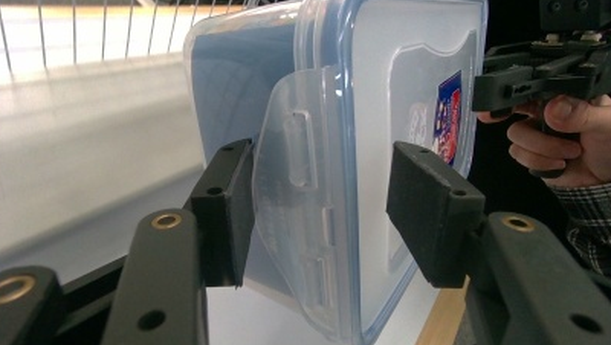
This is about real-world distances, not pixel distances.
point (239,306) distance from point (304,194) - 18.3 cm
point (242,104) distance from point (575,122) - 22.5 cm
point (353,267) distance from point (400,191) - 3.3 cm
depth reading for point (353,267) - 11.7 cm
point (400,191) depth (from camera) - 10.4 cm
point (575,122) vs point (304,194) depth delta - 10.8 cm
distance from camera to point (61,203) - 22.9 cm
